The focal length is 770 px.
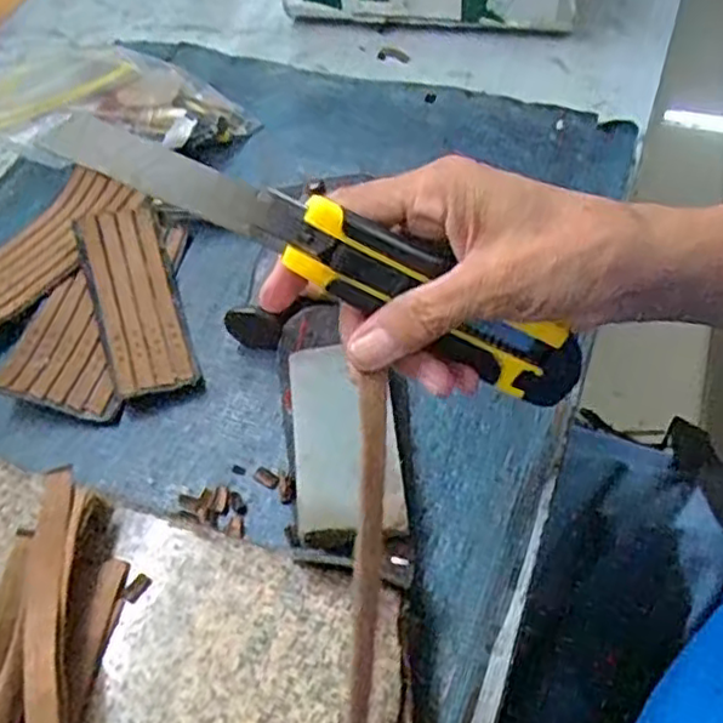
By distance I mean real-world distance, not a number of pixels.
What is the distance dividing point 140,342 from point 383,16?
0.969 feet

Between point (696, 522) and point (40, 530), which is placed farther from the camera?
point (696, 522)

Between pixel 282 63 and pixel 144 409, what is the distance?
0.277 meters

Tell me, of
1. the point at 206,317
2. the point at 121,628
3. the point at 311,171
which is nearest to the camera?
the point at 121,628

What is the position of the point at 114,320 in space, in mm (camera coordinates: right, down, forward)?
(-141, -23, 441)

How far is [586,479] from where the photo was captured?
514 millimetres

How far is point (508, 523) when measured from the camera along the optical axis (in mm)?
365

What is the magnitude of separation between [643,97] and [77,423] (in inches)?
15.66

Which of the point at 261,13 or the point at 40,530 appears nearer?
the point at 40,530

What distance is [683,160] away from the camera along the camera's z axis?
23.28 inches

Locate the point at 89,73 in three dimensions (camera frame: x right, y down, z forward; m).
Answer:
(-0.156, -0.165, 0.440)

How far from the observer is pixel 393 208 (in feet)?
0.934

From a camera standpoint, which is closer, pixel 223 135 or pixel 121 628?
pixel 121 628

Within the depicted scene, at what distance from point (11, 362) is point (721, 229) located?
35.6cm

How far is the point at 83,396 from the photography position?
42.1cm

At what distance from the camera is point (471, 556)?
0.357 metres

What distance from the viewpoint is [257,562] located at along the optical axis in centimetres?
33.8

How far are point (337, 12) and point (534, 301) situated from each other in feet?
1.227

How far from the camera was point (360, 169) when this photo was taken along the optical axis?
496 millimetres

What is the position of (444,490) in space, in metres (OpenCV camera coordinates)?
(0.041, 0.063, 0.378)

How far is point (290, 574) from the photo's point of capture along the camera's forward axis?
13.11 inches

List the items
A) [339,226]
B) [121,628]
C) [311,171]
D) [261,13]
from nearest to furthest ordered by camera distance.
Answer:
[339,226] < [121,628] < [311,171] < [261,13]

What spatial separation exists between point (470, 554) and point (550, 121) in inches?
11.30
